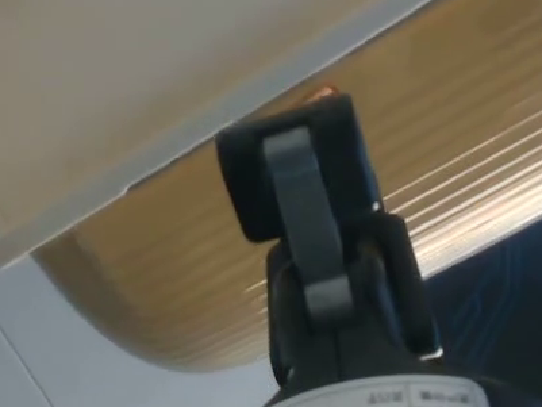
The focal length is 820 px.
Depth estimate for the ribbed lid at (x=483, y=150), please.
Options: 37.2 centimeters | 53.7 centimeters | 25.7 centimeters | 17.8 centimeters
37.2 centimeters
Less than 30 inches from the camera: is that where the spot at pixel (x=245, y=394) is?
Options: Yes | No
No
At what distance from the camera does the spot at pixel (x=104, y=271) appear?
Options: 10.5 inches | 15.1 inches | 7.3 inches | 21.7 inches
15.1 inches
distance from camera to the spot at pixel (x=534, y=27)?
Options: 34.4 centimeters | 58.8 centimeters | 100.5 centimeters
34.4 centimeters
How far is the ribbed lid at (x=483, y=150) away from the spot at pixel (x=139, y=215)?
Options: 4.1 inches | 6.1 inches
6.1 inches
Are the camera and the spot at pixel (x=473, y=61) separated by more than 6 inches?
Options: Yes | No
Yes
